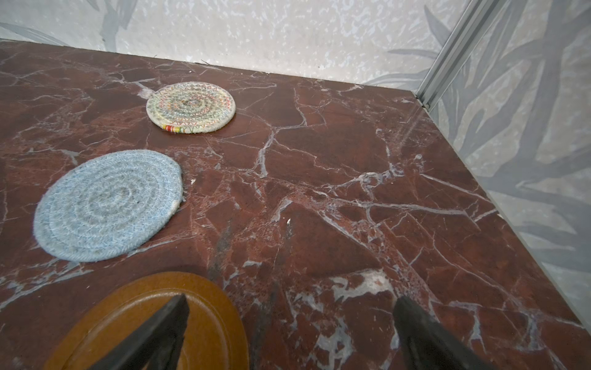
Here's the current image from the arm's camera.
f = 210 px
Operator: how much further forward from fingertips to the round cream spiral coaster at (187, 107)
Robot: 22.2 centimeters
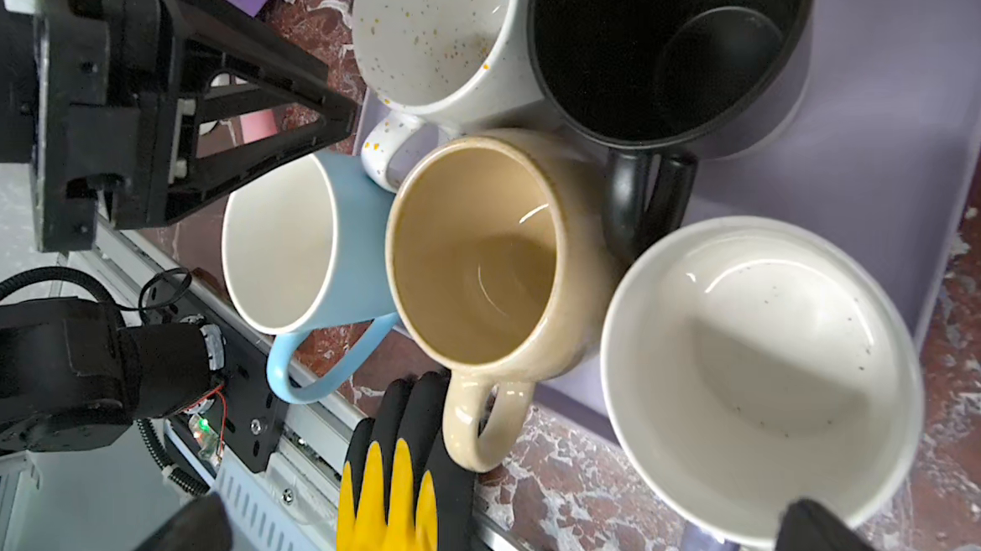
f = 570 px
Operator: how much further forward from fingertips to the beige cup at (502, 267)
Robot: 17.7 centimeters
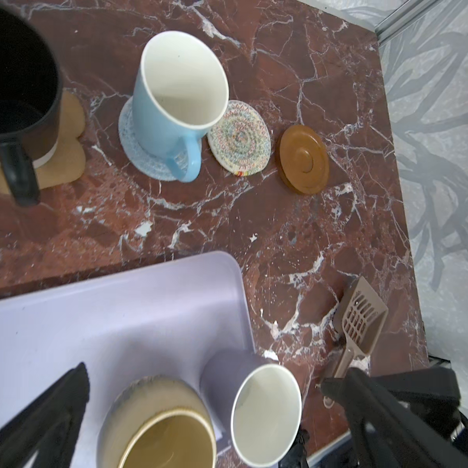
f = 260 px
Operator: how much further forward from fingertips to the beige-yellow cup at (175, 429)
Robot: 9.7 centimeters
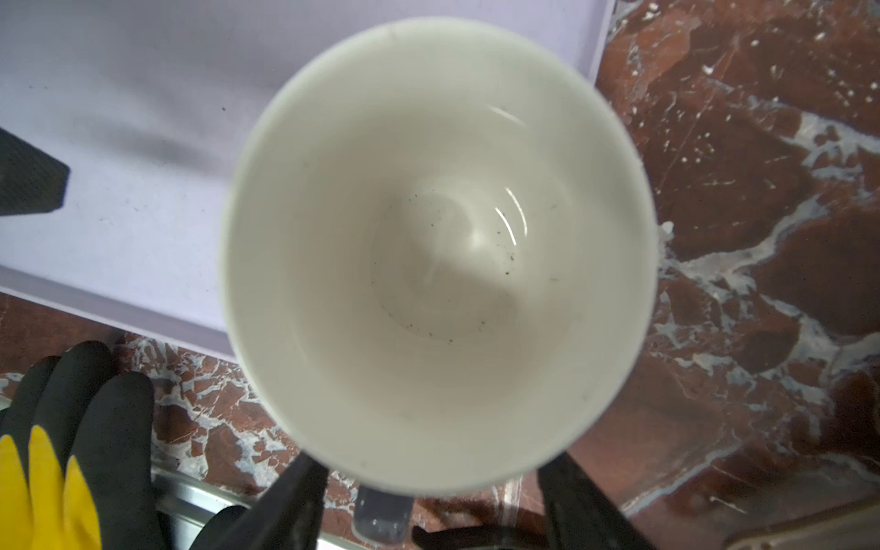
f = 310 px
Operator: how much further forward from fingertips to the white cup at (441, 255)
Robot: 6.9 centimeters
